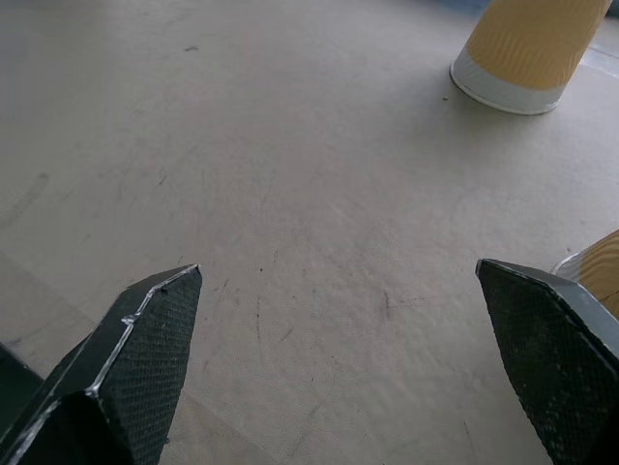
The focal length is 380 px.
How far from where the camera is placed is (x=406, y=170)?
199 millimetres

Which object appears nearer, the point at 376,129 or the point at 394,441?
the point at 394,441

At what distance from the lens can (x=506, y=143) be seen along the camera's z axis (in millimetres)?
218

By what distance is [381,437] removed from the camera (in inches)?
4.89

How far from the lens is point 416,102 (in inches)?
9.24

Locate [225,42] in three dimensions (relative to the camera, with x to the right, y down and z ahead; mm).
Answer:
(-54, -131, 260)

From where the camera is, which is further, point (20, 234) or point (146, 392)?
point (20, 234)

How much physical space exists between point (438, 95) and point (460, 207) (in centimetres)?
9.3

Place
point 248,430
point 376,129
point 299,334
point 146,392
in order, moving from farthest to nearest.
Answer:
point 376,129
point 299,334
point 248,430
point 146,392

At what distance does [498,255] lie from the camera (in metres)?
0.171

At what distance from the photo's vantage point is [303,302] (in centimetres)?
15.0

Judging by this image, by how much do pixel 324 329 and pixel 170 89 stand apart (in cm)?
16.9

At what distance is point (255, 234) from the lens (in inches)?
6.60

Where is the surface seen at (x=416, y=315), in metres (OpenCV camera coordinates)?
(0.044, 0.033, 0.151)

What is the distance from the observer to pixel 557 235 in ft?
0.592

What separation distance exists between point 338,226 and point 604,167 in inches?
6.38

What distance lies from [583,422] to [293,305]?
0.330 ft

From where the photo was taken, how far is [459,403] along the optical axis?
0.433 ft

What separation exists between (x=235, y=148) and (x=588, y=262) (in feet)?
0.539

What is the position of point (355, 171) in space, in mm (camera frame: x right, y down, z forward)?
(26, -31, 195)

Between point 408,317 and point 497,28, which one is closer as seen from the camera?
point 408,317

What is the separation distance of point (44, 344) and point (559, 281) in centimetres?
15.6

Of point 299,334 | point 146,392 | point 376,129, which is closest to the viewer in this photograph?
point 146,392
